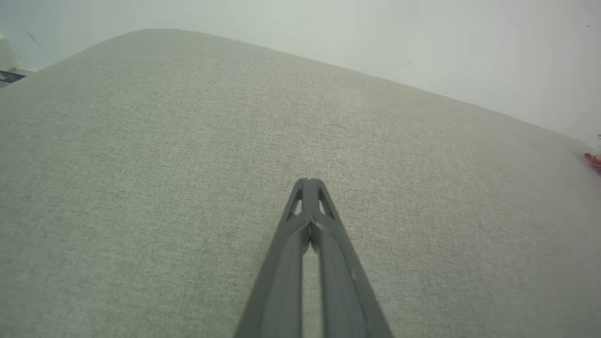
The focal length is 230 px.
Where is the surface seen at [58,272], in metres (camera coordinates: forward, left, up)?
(0.119, 0.136, -0.054)

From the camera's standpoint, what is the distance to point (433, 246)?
0.18m

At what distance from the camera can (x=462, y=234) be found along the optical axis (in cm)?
18.9

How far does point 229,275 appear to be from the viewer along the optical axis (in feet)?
0.45

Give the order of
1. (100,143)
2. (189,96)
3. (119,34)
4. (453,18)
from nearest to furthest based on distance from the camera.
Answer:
(100,143) → (189,96) → (453,18) → (119,34)

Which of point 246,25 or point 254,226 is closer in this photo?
point 254,226

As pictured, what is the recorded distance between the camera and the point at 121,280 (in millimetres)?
125

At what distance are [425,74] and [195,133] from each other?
628mm

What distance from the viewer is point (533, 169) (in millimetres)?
278

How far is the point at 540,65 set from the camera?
0.55 metres

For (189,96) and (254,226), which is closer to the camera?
(254,226)

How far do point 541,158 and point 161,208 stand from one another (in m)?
0.47

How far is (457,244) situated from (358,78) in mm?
284

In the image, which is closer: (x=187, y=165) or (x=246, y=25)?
(x=187, y=165)

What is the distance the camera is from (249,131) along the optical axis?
0.22 metres

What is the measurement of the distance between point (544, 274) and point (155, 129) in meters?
0.36

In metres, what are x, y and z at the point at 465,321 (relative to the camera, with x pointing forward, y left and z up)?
(0.150, -0.115, -0.100)

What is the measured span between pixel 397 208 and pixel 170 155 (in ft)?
0.64

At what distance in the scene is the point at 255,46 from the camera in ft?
1.28

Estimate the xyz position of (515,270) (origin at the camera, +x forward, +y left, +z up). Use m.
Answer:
(0.180, -0.180, -0.077)

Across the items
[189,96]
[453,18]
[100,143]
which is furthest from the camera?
[453,18]

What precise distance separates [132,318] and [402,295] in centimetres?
16.3

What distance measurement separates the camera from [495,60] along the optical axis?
21.90 inches
